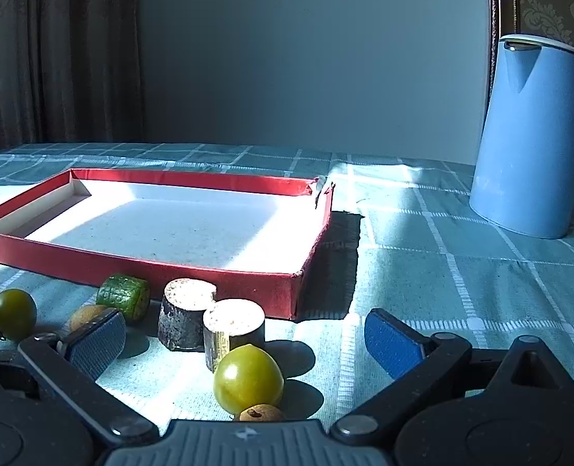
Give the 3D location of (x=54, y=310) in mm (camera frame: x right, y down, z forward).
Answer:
(-166, 58, 239)

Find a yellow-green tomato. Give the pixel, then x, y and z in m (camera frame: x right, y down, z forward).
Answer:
(248, 380), at (-0.017, 0.068, 0.169)

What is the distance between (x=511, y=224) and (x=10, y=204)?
1.877ft

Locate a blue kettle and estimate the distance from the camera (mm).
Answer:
(528, 140), 374 mm

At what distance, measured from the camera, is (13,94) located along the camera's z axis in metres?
0.848

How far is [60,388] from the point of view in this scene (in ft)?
0.206

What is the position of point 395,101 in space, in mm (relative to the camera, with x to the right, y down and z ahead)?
(327, -384, 1067)

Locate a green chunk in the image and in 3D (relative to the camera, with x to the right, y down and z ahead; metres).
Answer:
[124,296], at (-0.100, 0.040, 0.224)

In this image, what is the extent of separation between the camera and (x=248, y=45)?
1169 mm

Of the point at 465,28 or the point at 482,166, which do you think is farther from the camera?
the point at 465,28

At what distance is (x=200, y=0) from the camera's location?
1160mm

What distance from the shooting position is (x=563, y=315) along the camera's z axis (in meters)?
0.255

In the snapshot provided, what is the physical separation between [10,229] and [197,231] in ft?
0.687

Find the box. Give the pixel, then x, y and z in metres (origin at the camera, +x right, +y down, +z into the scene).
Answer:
(146,266), at (-0.093, 0.023, 0.245)

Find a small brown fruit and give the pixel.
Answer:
(261, 414)

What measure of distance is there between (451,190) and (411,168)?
4.43 inches

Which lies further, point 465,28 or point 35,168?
point 465,28

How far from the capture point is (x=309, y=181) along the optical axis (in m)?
0.409

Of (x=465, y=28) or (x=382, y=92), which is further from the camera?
(x=382, y=92)

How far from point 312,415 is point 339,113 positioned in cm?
108.2

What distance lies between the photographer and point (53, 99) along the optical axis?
1.004 meters

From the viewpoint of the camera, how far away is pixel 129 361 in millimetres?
207

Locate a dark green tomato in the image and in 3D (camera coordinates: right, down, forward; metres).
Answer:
(12,314), at (-0.171, 0.054, 0.195)
